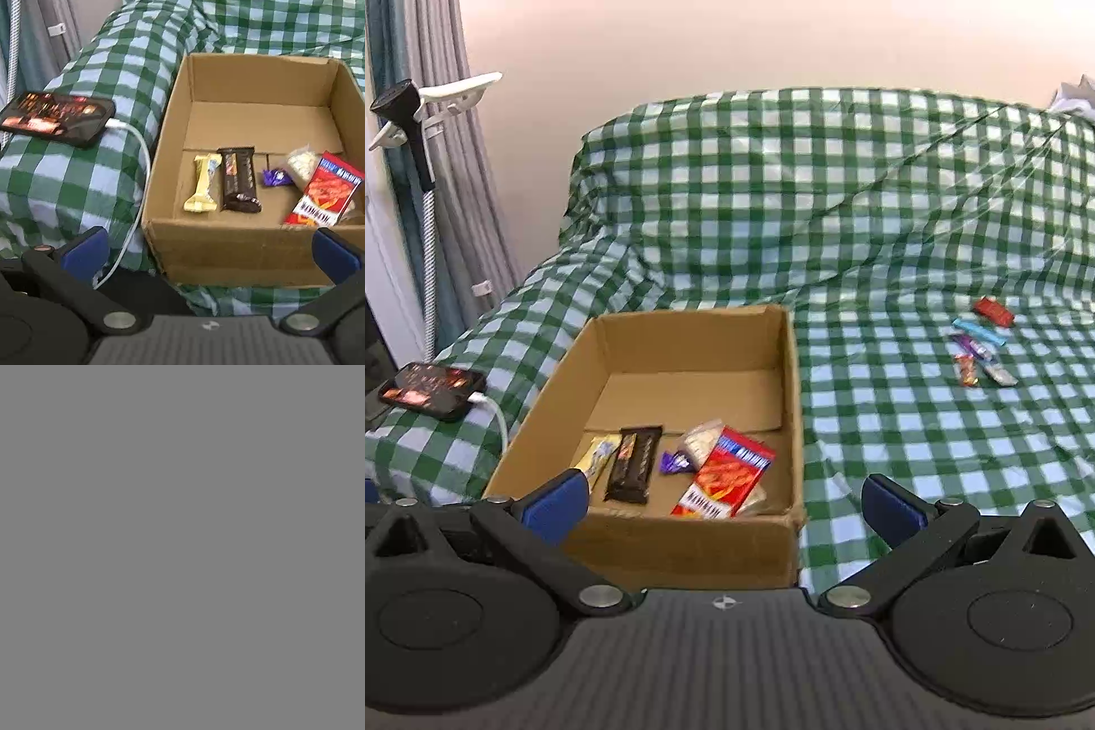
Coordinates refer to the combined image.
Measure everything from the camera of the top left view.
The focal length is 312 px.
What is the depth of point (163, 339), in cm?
5.3
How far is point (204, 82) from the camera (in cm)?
55.4
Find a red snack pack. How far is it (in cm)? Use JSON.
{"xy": [326, 195], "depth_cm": 36.7}
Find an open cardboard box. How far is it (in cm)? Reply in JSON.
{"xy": [276, 247], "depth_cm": 29.4}
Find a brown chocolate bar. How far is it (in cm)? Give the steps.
Pixel: (239, 178)
Edge pixels: (221, 181), (255, 179)
Size in pixels = √((255 − 221)² + (181 − 179)²) = 34 px
Physical size ≈ 4.7 cm
Depth = focal length × physical size ÷ size in pixels = 312 × 4.7 ÷ 34 = 43.1 cm
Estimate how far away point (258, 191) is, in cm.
43.0
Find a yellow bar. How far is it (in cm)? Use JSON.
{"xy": [203, 183], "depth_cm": 40.3}
